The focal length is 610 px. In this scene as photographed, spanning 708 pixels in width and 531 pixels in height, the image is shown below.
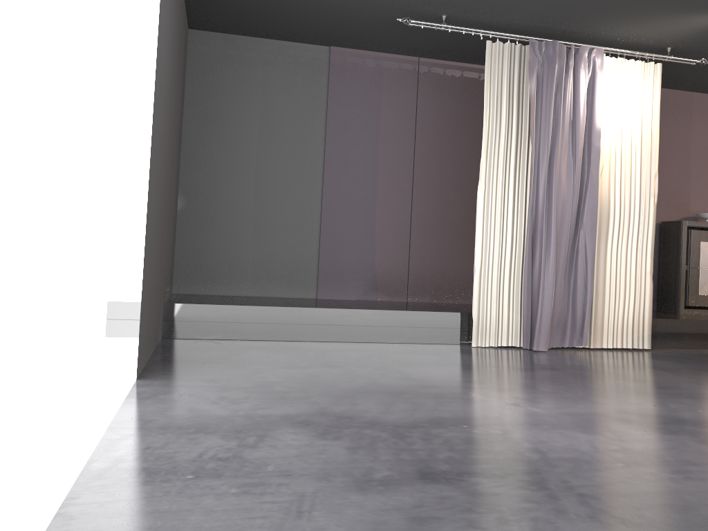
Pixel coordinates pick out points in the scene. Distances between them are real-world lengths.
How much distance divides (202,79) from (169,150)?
67.2 inches

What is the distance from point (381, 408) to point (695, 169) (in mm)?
6181

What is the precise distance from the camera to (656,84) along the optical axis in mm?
6090

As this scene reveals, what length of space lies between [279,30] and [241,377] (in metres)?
3.78

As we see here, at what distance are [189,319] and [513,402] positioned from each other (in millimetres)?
2890

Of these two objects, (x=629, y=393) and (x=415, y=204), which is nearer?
(x=629, y=393)

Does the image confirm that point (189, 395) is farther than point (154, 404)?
Yes

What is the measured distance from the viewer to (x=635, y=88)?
6037 mm

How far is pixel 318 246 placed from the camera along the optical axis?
6508mm

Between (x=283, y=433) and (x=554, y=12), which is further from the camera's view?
(x=554, y=12)

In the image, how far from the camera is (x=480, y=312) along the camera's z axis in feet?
18.5

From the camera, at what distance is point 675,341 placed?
6253mm

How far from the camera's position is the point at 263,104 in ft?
21.0

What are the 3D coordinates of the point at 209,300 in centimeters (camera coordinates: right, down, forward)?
(-133, 60, 563)

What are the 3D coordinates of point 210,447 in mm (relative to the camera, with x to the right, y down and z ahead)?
(-571, 846, 2438)

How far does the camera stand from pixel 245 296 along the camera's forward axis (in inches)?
245

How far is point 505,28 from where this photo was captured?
228 inches

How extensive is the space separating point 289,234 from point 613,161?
10.9ft

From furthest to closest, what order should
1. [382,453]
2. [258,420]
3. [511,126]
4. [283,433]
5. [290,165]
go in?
[290,165] > [511,126] > [258,420] > [283,433] > [382,453]

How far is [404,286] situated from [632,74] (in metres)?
3.13

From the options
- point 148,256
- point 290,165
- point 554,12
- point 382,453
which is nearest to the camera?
point 382,453

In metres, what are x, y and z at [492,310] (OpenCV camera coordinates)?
(1.28, 0.70, 5.67)

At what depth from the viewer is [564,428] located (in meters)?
3.00
